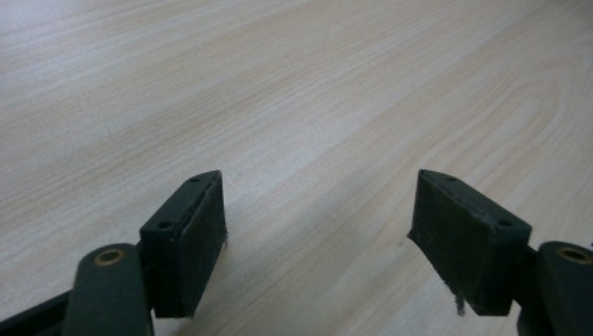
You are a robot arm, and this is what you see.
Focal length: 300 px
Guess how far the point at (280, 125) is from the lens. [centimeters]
13.3 centimeters.
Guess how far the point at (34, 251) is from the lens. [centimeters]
9.2 centimeters.
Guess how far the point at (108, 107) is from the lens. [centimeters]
11.9 centimeters.
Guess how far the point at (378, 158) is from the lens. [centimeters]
13.7 centimeters.
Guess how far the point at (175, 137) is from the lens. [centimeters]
11.9 centimeters.
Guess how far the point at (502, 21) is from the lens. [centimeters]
21.7 centimeters.
